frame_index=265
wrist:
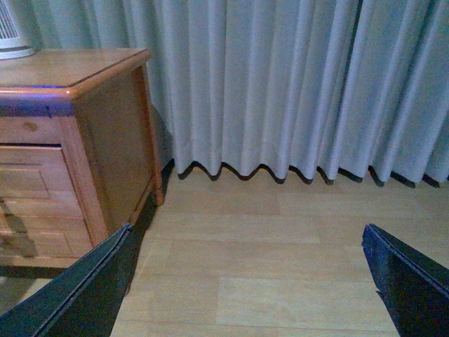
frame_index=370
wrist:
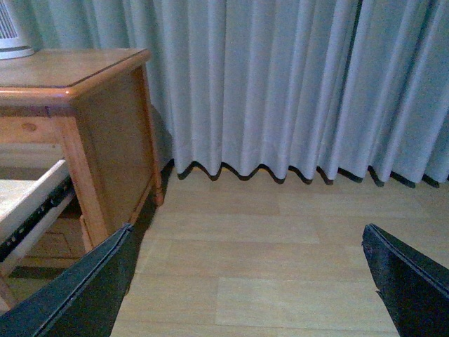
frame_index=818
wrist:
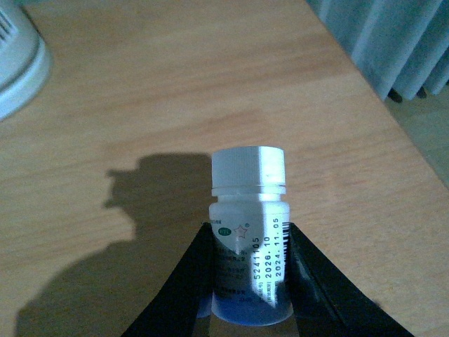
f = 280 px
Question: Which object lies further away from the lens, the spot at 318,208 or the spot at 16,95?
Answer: the spot at 16,95

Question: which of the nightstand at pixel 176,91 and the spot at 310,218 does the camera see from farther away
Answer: the nightstand at pixel 176,91

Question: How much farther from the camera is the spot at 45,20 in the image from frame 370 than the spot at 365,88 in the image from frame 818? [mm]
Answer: 621 mm

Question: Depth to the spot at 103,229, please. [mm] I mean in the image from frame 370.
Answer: around 512 mm

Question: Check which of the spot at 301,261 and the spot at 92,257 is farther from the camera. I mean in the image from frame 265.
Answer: the spot at 301,261

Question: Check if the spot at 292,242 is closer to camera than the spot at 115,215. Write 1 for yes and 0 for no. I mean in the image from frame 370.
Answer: 0

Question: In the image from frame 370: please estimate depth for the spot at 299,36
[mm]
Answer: around 821 mm

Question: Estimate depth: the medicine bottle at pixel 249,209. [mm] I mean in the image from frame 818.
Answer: around 86 mm

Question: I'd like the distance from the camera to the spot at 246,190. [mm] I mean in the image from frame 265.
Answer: around 1053 mm

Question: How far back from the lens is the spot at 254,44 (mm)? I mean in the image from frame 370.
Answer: around 846 mm

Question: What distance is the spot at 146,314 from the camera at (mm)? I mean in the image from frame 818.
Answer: around 60 mm

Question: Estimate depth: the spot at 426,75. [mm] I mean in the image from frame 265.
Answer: around 903 mm

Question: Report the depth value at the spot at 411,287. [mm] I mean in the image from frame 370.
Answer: around 78 mm

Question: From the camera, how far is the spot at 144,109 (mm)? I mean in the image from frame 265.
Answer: around 765 mm

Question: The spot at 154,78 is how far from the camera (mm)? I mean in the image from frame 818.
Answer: around 224 mm

